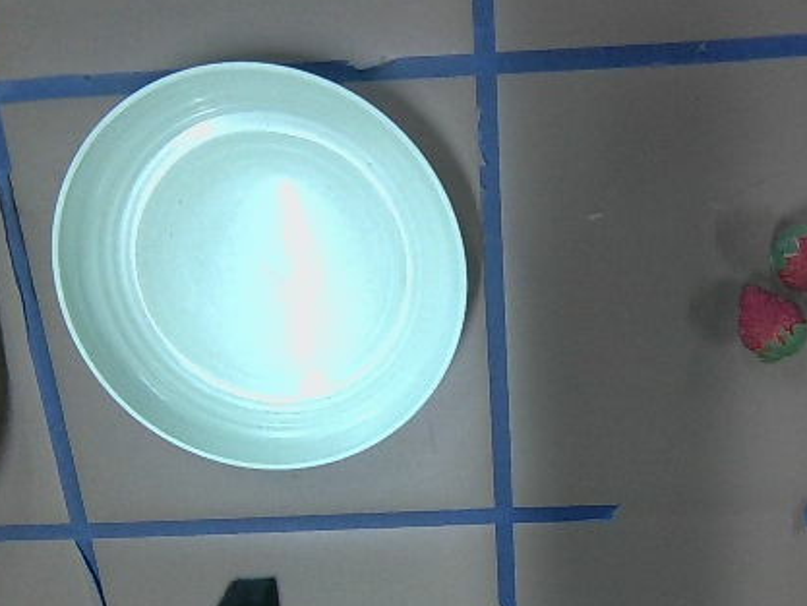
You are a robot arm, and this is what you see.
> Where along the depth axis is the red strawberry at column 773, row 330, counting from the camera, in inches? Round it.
17 in
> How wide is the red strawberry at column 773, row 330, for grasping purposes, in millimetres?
33 mm
